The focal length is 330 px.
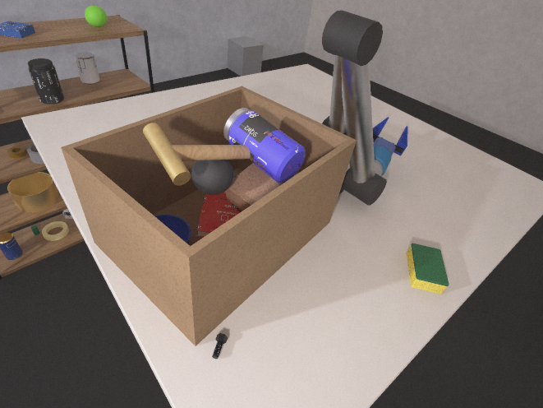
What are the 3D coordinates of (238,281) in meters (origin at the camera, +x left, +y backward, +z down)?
(0.052, -0.529, 0.123)

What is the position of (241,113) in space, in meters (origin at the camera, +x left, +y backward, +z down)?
(0.054, -0.610, -0.167)

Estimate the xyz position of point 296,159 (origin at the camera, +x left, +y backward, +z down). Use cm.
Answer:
(-4.3, -58.2, -7.9)

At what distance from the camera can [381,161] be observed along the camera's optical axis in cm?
82.4

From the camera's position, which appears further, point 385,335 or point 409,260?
point 409,260

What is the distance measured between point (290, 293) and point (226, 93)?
437 mm

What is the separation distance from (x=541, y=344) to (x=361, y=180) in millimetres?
1470

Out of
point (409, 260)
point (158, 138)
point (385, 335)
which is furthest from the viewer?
point (409, 260)

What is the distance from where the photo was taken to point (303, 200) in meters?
0.571

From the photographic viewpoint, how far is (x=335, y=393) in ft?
1.635

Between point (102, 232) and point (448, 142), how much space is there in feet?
3.576

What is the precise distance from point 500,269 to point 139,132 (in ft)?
6.683

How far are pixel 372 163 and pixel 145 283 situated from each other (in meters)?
0.526

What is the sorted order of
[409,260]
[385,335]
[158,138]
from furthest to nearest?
1. [409,260]
2. [385,335]
3. [158,138]

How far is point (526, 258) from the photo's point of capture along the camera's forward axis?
1.952m

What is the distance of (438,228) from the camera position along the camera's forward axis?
0.803m

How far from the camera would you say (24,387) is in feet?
3.836

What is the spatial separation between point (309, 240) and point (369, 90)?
0.327m

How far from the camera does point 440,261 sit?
679mm

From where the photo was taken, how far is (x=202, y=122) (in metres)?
0.698

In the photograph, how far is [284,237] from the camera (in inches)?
23.23

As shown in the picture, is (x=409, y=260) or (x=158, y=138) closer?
(x=158, y=138)
